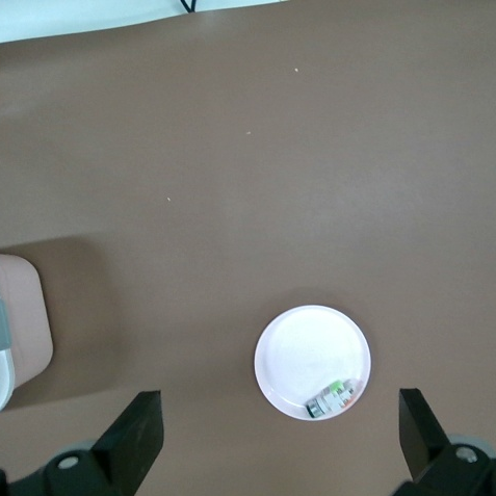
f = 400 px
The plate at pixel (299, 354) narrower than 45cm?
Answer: yes
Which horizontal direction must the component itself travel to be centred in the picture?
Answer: left
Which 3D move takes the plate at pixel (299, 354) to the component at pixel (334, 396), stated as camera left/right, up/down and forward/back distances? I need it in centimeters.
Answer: right 5.4cm, down 6.2cm and back 2.1cm
